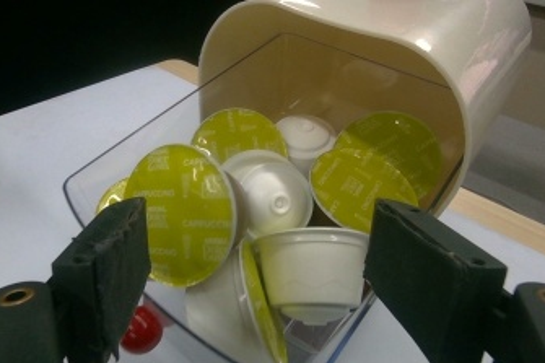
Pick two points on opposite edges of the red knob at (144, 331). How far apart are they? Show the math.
Physical size ≈ 1.5 cm
Opposite edges: (135, 353), (153, 313)
Size in the image = sqrt((153 - 135)^2 + (353 - 313)^2) = 44 px
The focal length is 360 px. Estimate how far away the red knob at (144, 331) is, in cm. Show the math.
Distance from the camera = focal length * physical size / size in the image = 360 * 1.5 / 44 = 12.3 cm
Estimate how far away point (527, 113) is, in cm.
127.6
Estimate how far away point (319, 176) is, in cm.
16.2
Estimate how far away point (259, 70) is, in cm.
21.0
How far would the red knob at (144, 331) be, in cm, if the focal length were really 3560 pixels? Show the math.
Distance from the camera = focal length * physical size / size in the image = 3560 * 1.5 / 44 = 121.4 cm
